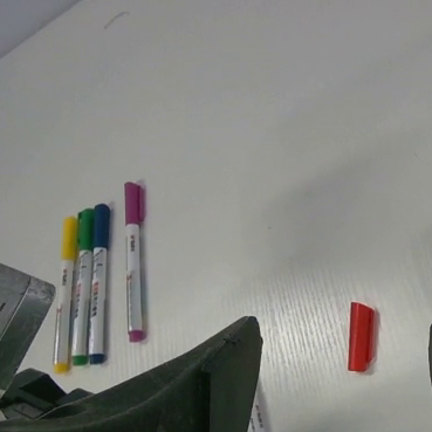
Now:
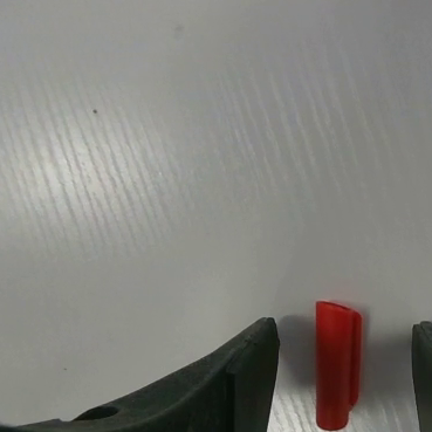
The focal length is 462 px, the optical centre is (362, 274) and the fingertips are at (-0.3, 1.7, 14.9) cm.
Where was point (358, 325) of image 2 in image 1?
[373, 317]
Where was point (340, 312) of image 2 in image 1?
[362, 308]
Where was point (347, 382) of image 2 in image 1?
[364, 348]
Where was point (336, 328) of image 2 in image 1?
[360, 317]
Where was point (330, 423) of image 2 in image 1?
[354, 367]
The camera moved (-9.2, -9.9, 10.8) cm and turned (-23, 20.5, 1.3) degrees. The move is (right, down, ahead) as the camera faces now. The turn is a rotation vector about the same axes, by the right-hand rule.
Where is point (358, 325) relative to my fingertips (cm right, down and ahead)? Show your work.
In image 1: (373, 317)
Lens distortion: small
With the camera's turn undone = (373, 317) rotated by (23, -20.5, -1.3) degrees = (194, 123)
Disparity in y = 123 - 325 = -202 px
Pixels from centre = 123 - 274 = -151 px
Depth = (focal length * move down - pixels from centre * move ahead) / disparity = (462 * (-9.9) - (-151) * 10.8) / (-202) = (-4573.8 - (-1630.8)) / (-202) = -2943 / (-202) = 14.6 cm
Right of the camera = (x - centre x) * depth / focal length = (358 - 362) * 14.6 / 462 = -0.1 cm
Down from the camera = (y - centre y) * depth / focal length = (325 - 274) * 14.6 / 462 = 1.6 cm
Offset = (right, down, depth) - fingertips = (-0.1, 1.6, 14.6) - (-0.3, 1.7, 14.9) = (0.2, -0.1, -0.3) cm
Would the fingertips close on that exact spot? yes
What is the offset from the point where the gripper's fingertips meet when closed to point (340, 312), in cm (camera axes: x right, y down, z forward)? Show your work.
In image 1: (362, 308)
Lens distortion: small
With the camera's turn undone = (362, 308) rotated by (23, -20.5, -1.3) degrees = (180, 112)
Disparity in y = 112 - 312 = -200 px
Pixels from centre = 112 - 274 = -162 px
Depth = (focal length * move down - pixels from centre * move ahead) / disparity = (462 * (-9.9) - (-162) * 10.8) / (-200) = (-4573.8 - (-1749.6)) / (-200) = -2824.2 / (-200) = 14.1 cm
Right of the camera = (x - centre x) * depth / focal length = (340 - 362) * 14.1 / 462 = -0.7 cm
Down from the camera = (y - centre y) * depth / focal length = (312 - 274) * 14.1 / 462 = 1.2 cm
Offset = (right, down, depth) - fingertips = (-0.7, 1.2, 14.1) - (-0.3, 1.7, 14.9) = (-0.4, -0.5, -0.8) cm
Would the fingertips close on that exact spot? yes
